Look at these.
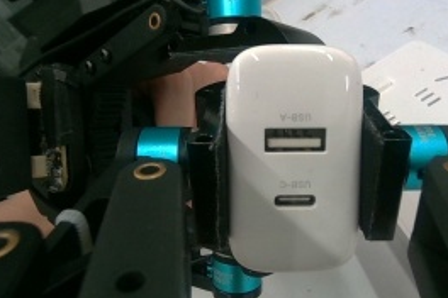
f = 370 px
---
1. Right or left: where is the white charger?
right
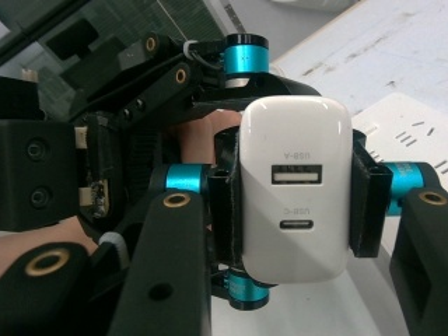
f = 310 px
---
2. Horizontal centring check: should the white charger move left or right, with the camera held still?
left
